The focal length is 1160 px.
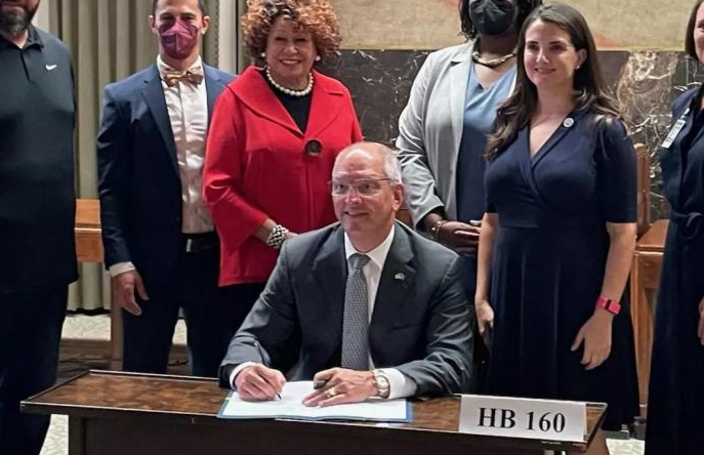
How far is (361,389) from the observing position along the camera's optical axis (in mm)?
2450

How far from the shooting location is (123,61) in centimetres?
650

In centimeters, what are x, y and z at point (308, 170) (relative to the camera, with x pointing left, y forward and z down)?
(12, 318, -16)

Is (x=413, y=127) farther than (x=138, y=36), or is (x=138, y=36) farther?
(x=138, y=36)

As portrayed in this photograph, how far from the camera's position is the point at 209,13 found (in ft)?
20.9

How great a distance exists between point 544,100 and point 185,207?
1135 mm

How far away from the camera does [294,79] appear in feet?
10.5

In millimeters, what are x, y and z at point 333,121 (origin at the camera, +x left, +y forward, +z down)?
(51, 3228, -296)

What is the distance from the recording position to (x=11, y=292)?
3108 mm

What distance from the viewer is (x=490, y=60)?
10.2 feet

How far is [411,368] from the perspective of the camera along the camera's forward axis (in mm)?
2538

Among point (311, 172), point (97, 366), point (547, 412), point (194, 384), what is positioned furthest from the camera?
point (97, 366)

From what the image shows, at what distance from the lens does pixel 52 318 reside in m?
3.30

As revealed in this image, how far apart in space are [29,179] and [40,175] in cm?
4

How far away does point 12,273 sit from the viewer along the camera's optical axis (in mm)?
3102

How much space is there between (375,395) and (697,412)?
805mm

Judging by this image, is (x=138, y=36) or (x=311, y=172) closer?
(x=311, y=172)

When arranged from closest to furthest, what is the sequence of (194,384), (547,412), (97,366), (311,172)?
(547,412), (194,384), (311,172), (97,366)

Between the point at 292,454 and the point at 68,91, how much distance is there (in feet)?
4.53

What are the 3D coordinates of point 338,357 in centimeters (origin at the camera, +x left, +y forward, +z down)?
(3, 272, 30)

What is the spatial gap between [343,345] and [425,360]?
21cm

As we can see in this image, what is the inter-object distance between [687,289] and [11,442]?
6.21 ft

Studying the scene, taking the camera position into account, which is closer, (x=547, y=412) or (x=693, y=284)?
(x=547, y=412)
